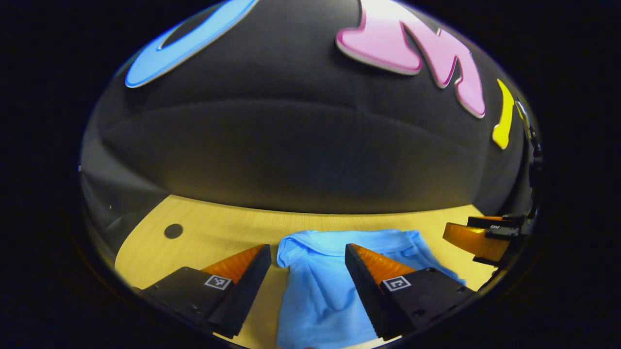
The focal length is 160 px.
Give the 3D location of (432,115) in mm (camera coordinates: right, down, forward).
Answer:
(157, -89, 135)

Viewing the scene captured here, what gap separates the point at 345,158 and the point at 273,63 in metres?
0.145

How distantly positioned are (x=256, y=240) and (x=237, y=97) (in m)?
0.253

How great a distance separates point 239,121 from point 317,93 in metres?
0.087

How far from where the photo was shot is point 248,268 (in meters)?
0.085

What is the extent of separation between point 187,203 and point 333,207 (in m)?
0.355

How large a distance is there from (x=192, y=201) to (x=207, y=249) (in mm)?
166

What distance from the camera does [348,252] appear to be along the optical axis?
0.412 feet

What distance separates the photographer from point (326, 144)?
0.552ft

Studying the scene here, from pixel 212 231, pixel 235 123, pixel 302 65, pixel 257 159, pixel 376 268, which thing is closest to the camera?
pixel 376 268

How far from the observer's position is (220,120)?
0.457 ft

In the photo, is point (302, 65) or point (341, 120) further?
point (341, 120)

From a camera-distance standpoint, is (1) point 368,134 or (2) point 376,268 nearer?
(2) point 376,268

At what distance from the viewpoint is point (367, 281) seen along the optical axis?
7.4cm

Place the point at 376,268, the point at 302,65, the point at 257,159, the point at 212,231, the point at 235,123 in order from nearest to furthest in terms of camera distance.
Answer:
the point at 376,268, the point at 302,65, the point at 235,123, the point at 257,159, the point at 212,231

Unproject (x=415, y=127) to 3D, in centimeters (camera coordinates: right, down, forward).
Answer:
(13.1, -6.9, 14.9)

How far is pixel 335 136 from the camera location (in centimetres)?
16.1

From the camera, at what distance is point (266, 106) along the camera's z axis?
0.134 meters

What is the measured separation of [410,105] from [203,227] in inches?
16.19

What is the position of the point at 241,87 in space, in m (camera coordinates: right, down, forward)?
(-0.068, -0.100, 0.117)

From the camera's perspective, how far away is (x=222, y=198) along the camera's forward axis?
24.0 cm

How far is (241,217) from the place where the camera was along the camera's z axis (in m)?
0.285
